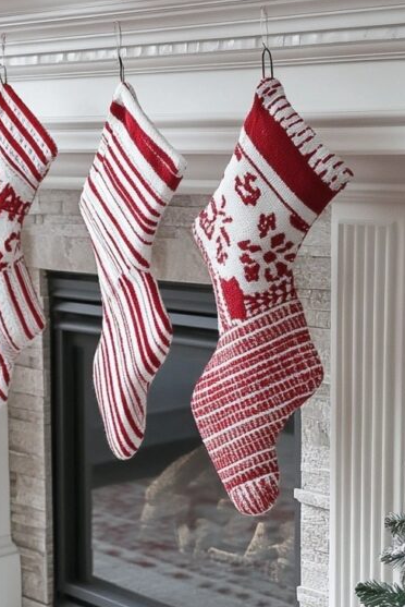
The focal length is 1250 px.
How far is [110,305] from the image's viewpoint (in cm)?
254

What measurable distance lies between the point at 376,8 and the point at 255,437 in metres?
0.76

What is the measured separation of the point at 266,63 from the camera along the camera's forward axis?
2.33 m

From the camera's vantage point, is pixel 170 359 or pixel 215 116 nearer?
pixel 215 116

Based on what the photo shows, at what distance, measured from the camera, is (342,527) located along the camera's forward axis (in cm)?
238

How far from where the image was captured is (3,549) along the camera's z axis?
3.29 meters

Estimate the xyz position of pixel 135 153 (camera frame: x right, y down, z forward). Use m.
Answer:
(-0.13, -0.29, 2.41)

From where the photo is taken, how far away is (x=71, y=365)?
10.5ft

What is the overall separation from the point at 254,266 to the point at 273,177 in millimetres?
159

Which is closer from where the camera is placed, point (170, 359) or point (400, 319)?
point (400, 319)

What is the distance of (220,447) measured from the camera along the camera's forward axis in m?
2.26

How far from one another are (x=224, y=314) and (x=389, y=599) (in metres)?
0.59

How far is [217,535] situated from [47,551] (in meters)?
0.52

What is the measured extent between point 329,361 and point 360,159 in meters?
0.44

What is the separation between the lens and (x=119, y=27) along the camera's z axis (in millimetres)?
2525

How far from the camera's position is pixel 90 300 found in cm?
307

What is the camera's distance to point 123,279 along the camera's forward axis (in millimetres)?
2500

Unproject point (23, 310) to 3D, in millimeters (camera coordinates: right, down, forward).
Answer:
(-395, 14, 2749)

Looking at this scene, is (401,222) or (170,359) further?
(170,359)

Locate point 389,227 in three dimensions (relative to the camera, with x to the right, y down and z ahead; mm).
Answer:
(331, -135, 2251)

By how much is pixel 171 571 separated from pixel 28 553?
44 cm
